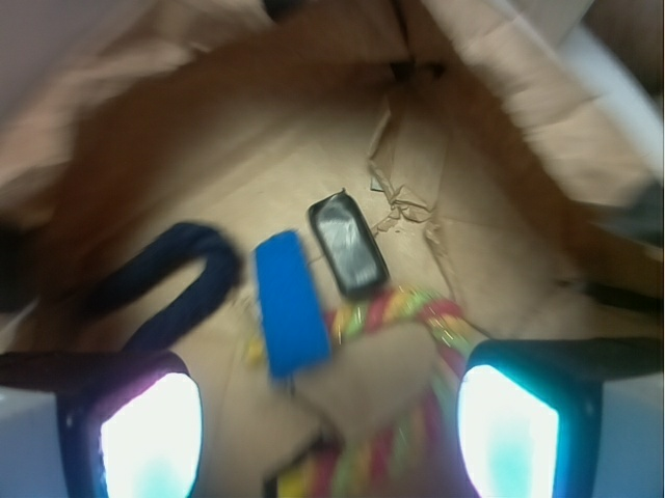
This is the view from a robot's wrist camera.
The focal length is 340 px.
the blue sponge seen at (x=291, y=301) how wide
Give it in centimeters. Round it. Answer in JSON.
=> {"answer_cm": 3}
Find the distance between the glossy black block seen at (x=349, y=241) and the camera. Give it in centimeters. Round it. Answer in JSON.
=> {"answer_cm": 16}
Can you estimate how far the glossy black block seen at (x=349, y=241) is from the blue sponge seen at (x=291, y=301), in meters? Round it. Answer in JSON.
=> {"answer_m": 0.04}
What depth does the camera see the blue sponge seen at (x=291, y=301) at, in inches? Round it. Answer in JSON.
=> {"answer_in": 6}
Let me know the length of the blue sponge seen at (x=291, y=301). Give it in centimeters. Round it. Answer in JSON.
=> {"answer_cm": 7}
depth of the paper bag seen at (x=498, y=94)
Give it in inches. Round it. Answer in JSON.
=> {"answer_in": 4}
